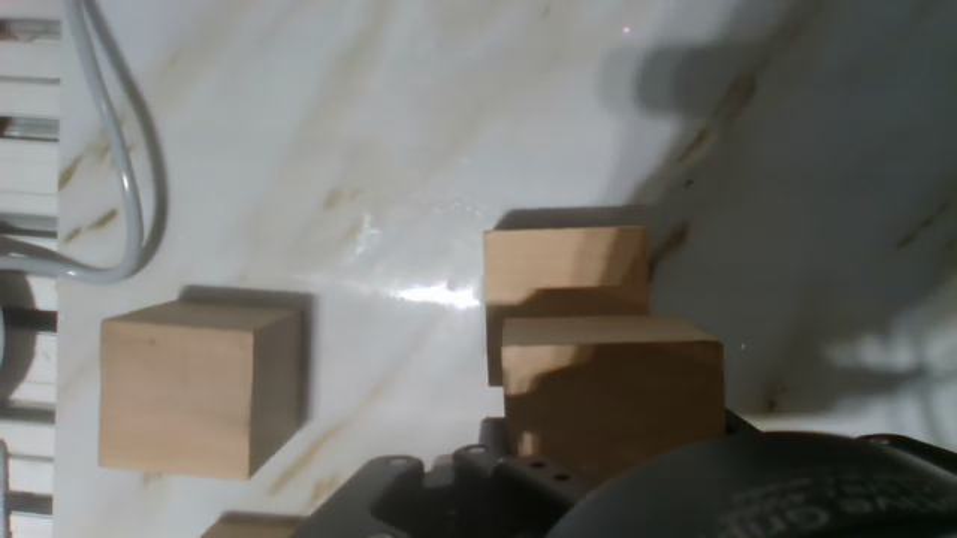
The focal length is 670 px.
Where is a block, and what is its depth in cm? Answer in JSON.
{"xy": [201, 360], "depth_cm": 25.8}
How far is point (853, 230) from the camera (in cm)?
29.5
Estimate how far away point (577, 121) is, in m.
0.30
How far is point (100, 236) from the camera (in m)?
0.32
